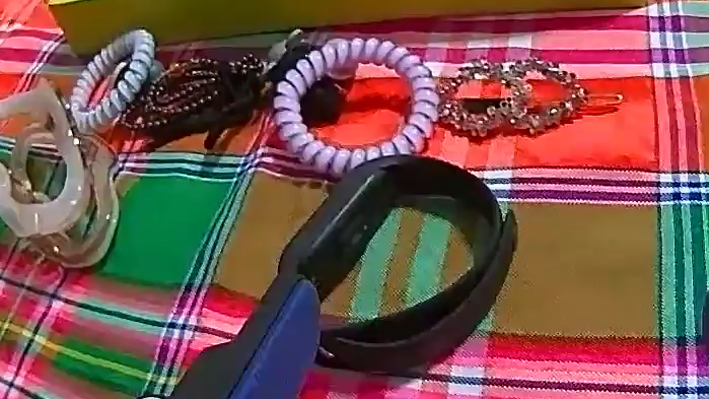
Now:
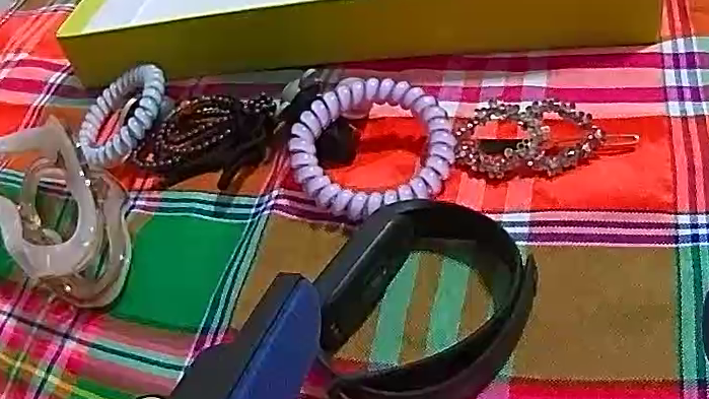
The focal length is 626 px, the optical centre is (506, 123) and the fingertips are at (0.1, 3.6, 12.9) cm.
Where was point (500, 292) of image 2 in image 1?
[480, 246]
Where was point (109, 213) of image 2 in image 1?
[97, 174]
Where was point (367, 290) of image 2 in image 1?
[348, 247]
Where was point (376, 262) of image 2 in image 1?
[357, 217]
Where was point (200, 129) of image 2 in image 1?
[188, 90]
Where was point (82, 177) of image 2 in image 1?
[71, 136]
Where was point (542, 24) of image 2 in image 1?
out of view
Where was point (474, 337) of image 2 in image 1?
[452, 290]
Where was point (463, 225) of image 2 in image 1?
[445, 182]
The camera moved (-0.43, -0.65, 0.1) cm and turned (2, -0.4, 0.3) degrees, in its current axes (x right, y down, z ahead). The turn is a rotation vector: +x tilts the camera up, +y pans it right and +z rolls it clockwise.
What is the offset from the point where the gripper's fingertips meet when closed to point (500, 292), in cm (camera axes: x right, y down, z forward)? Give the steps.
Same point in image 1: (480, 246)
Lens distortion: too large to triangulate
Estimated depth: about 17.1 cm
Right of the camera = (x - centre x) * depth / focal length = (500 - 506) * 17.1 / 626 = -0.2 cm
Down from the camera = (y - centre y) * depth / focal length = (292 - 123) * 17.1 / 626 = 4.6 cm
From the fingertips = (right, down, depth) - fingertips = (-0.2, 4.6, 17.1) - (0.1, 3.6, 12.9) = (-0.3, 1.0, 4.2) cm
Between the fingers? no
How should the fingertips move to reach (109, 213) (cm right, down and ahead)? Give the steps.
Same point in image 1: (97, 174)
Lens distortion: too large to triangulate
Estimated depth: about 18.5 cm
Right of the camera: about -13.9 cm
Down from the camera: about 3.1 cm
From the fingertips = (right, down, depth) - fingertips = (-13.9, 3.1, 18.5) - (0.1, 3.6, 12.9) = (-14.0, -0.5, 5.6) cm
Between the fingers? no
